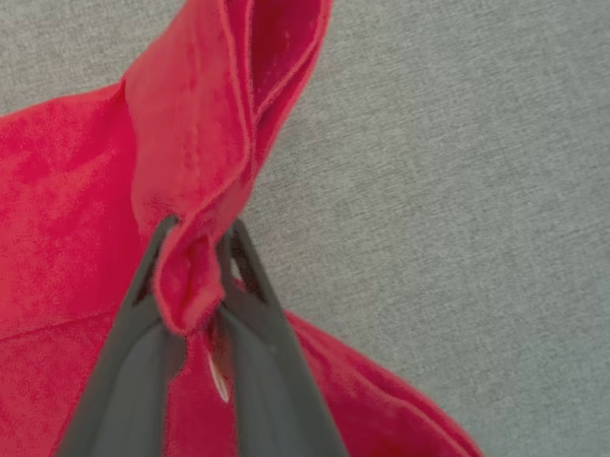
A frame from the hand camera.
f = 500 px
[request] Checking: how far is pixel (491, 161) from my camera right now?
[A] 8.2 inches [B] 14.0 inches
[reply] [A]
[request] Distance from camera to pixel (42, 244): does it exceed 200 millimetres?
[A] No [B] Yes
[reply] [A]
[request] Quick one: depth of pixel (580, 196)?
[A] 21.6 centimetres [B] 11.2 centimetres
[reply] [A]
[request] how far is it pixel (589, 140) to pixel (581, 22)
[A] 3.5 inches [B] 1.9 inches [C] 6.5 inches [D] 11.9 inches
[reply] [B]
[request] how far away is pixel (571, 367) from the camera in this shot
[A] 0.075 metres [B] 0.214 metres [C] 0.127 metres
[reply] [B]
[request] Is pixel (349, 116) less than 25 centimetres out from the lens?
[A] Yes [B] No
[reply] [A]
